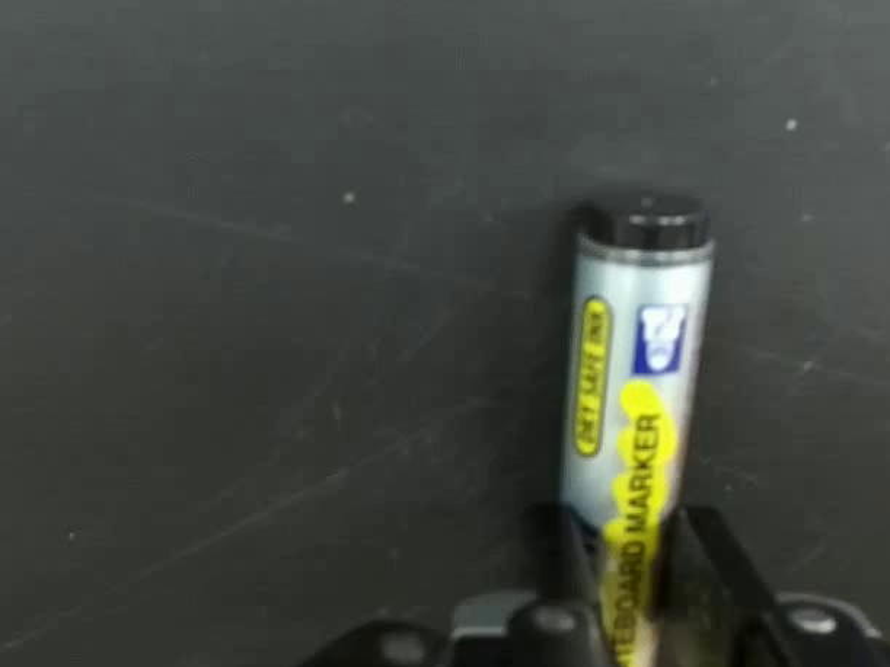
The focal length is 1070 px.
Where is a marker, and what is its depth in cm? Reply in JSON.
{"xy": [647, 248], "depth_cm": 14.8}
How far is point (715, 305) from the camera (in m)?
0.168
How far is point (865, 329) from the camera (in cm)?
17.1
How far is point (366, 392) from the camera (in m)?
0.170
